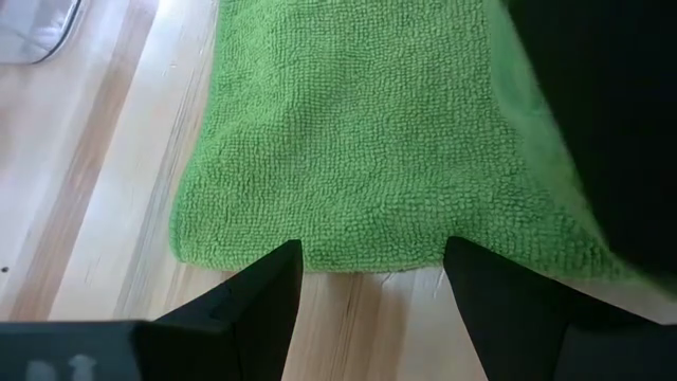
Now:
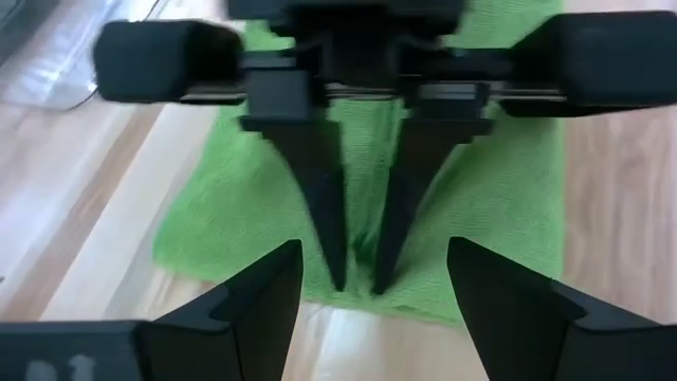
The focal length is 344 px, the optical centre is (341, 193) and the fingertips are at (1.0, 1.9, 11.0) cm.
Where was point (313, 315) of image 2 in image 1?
[387, 279]
